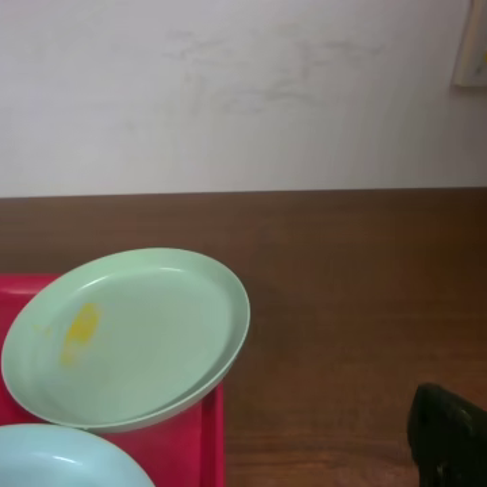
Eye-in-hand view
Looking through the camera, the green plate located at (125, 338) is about 0.348 m away.
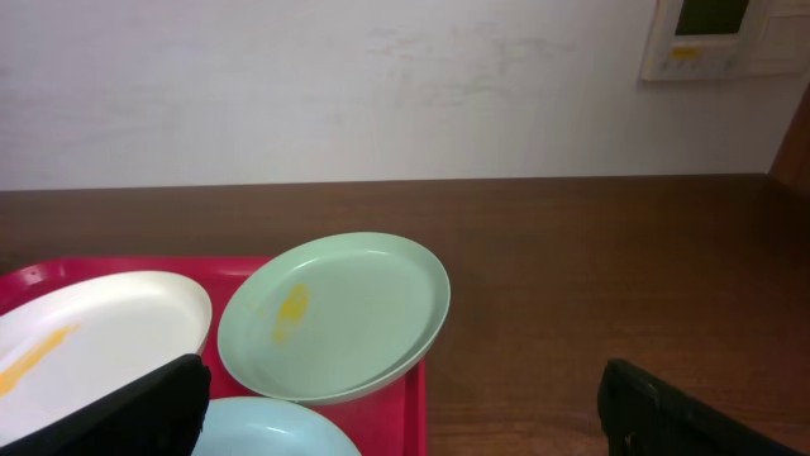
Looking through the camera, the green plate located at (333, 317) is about 0.348 m away.
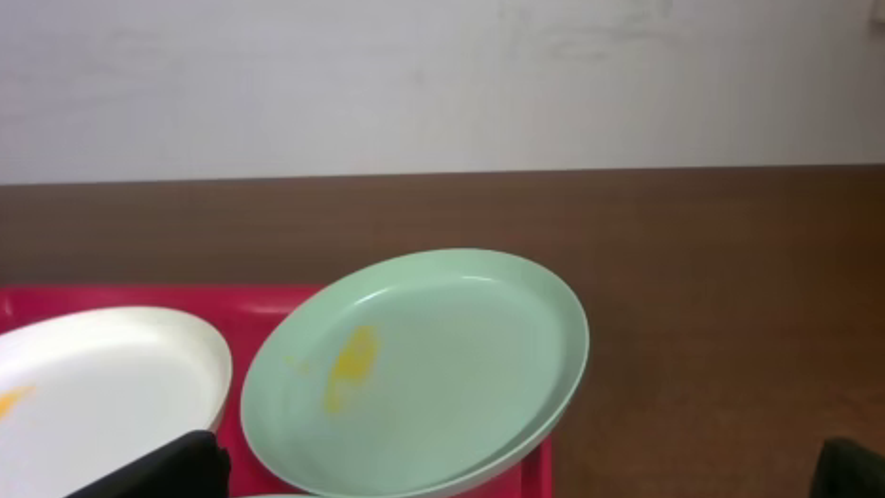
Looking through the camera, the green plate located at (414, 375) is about 0.348 m away.
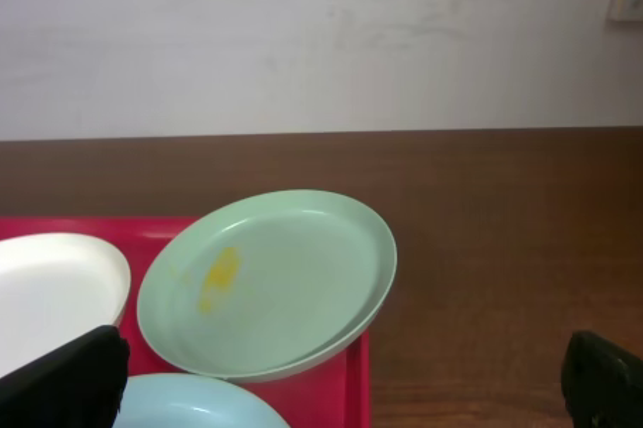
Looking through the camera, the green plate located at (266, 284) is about 0.348 m away.
